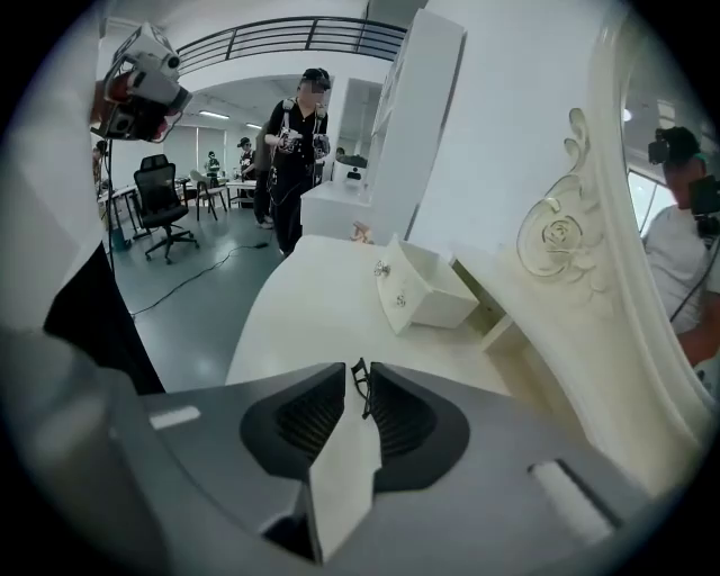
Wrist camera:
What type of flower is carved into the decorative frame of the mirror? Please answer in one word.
Rose
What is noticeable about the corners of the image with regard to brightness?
They are dark, with heavy vignetting.
Say which is more distant from the camera: the surface at (x=260, y=240) or the surface at (x=368, y=312).
The surface at (x=260, y=240) is more distant.
Range to the surface at (x=216, y=194)?
225.8 centimetres, roughly.
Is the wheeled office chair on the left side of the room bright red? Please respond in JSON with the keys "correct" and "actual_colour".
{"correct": false, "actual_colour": "black"}
Say the depth of the spot at (x=422, y=294).
It's roughly 20.1 centimetres from the lens.
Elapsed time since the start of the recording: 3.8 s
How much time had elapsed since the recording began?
3.8 seconds
